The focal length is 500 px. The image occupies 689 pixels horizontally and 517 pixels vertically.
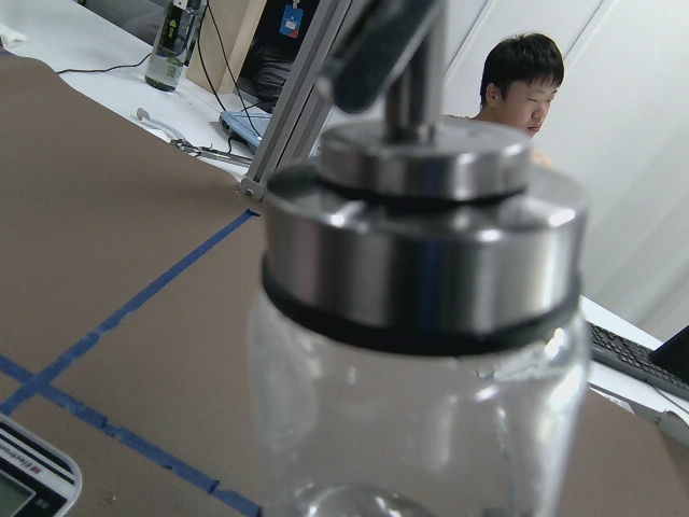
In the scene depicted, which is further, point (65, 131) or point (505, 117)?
point (505, 117)

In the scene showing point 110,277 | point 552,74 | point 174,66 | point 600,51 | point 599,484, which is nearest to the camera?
point 110,277

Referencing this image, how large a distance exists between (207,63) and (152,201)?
81.5 cm

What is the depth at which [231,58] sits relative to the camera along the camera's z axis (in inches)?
48.65

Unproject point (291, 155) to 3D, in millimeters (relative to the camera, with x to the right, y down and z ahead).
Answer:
(-67, -124, 608)

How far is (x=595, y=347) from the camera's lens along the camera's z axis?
1031mm

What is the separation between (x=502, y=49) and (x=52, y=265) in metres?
1.29

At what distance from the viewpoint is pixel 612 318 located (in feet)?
4.19

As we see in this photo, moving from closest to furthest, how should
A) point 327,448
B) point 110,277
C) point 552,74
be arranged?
point 327,448 → point 110,277 → point 552,74

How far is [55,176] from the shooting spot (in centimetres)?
49.4

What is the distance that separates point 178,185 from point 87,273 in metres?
0.21

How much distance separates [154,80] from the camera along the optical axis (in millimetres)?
1105

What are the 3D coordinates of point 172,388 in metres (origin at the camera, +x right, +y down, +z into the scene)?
(-0.124, 0.094, 0.357)

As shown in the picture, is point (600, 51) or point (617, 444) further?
point (600, 51)

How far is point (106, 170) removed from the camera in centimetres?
54.4

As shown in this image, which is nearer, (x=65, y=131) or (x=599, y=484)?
(x=599, y=484)

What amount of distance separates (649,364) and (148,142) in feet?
3.58

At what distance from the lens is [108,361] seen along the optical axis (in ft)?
1.15

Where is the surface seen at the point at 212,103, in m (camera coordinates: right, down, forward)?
(-0.319, -0.366, 1.191)

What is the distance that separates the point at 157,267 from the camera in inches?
17.96

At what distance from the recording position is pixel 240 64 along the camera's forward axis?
1.29 m

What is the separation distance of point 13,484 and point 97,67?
102.4 centimetres

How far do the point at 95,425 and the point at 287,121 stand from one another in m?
0.40
